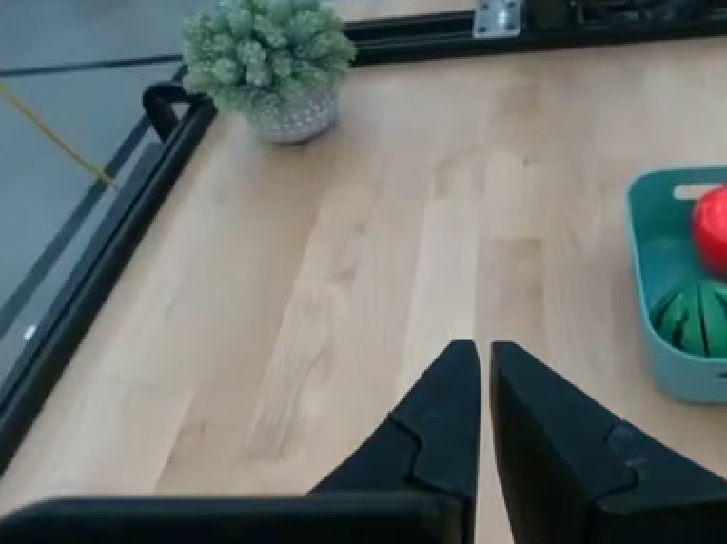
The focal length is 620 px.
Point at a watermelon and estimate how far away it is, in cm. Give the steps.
Position in the image: (707, 320)
Edge pixels: (709, 280), (709, 356)
Size in pixels = 356 − 280 = 76 px
Actual size ≈ 4.3 cm
Distance = focal length × actual size / size in pixels = 620 × 4.3 / 76 = 35.1 cm
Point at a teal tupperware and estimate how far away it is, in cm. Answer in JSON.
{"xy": [699, 381], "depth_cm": 33.0}
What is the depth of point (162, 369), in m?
0.437
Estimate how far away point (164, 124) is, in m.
0.669
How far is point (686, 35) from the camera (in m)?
0.635
